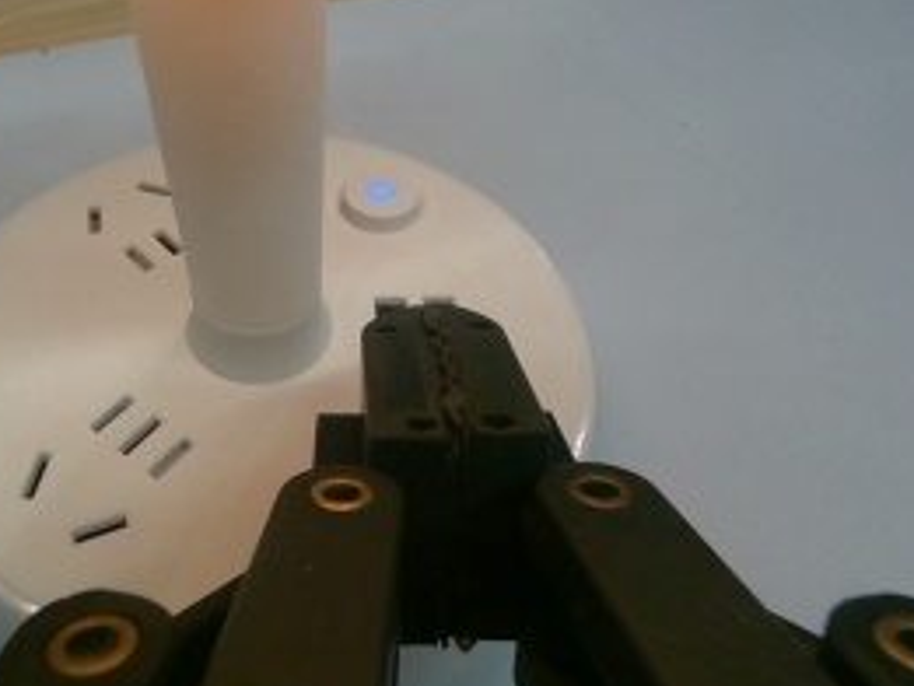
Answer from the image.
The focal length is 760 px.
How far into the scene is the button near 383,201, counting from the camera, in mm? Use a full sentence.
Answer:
The camera is separated from the button near 383,201 by 149 millimeters.
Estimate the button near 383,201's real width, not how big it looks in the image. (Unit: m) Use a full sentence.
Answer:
For the button near 383,201, the width is 0.016 meters.
